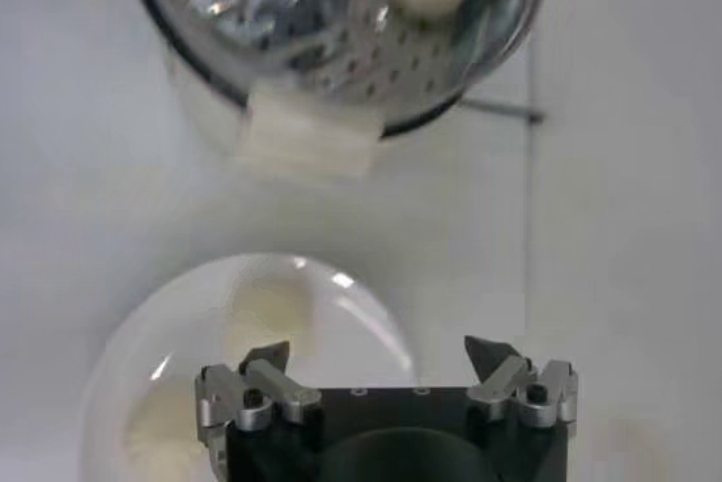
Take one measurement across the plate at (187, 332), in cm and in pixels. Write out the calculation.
True size: about 28.3 cm
Edge pixels: (84, 406), (377, 300)
Apparent size = sqrt((377 - 84)^2 + (406 - 300)^2) = 312 px
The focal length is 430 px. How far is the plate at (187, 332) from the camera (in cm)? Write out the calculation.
Distance = focal length * true size / apparent size = 430 * 28.3 / 312 = 39.0 cm
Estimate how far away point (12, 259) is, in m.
0.375
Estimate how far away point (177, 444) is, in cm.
38.7
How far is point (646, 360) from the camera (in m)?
0.525
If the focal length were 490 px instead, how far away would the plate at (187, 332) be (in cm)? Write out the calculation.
Distance = focal length * true size / apparent size = 490 * 28.3 / 312 = 44.4 cm
